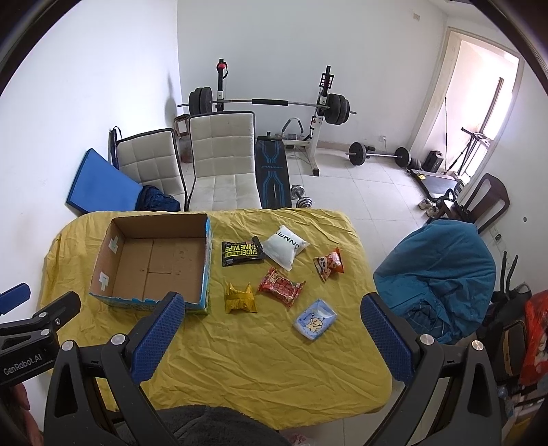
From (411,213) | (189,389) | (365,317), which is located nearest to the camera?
(365,317)

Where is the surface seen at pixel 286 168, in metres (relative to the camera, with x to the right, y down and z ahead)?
(0.129, -0.551, 1.760)

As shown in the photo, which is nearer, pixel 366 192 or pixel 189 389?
pixel 189 389

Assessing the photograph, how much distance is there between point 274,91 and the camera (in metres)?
1.734

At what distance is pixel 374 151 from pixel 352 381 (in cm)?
273.6

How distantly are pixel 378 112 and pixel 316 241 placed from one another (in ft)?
7.339

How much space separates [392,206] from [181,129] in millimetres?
2245

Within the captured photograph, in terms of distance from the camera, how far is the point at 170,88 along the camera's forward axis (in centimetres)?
142.3

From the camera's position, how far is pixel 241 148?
3.848 ft

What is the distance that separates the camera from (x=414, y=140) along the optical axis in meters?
2.164

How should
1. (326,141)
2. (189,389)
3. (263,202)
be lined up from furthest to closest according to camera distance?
(326,141)
(263,202)
(189,389)

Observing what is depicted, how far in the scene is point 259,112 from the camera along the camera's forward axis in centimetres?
189.4

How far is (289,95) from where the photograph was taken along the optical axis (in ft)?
5.860

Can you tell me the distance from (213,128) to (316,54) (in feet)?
4.530

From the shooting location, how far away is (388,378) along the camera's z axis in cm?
39.8

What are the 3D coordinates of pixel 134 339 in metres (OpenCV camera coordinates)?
(-0.060, 0.046, 0.069)

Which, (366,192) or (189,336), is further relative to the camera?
(366,192)

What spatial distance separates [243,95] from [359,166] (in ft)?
4.979

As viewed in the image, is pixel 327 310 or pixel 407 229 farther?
pixel 407 229

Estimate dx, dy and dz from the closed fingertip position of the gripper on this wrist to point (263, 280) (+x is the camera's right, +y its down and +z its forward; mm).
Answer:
(-23, 90, 433)

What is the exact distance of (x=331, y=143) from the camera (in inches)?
91.61

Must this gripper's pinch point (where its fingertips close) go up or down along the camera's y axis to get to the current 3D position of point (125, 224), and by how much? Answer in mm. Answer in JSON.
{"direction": "up", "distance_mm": 61}

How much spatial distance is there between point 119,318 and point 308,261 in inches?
22.59

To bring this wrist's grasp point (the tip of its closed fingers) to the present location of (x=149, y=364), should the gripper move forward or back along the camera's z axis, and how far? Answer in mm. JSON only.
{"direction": "back", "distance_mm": 60}

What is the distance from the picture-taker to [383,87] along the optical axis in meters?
1.671

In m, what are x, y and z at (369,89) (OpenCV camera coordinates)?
(1.066, -1.549, 1.711)

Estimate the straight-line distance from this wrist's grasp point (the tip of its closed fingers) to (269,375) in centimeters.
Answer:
40.7
